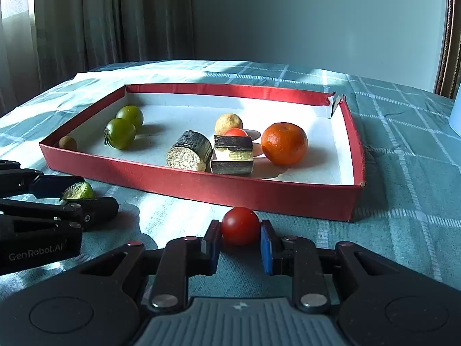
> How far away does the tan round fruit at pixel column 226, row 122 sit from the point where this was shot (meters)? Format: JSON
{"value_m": 0.262}
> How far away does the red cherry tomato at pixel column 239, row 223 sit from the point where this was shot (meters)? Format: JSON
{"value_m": 0.131}
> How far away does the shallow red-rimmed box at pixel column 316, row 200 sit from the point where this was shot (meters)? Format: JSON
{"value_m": 0.169}
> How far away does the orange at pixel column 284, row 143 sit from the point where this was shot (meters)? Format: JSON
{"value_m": 0.223}
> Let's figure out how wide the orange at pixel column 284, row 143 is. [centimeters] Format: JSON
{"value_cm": 4.3}
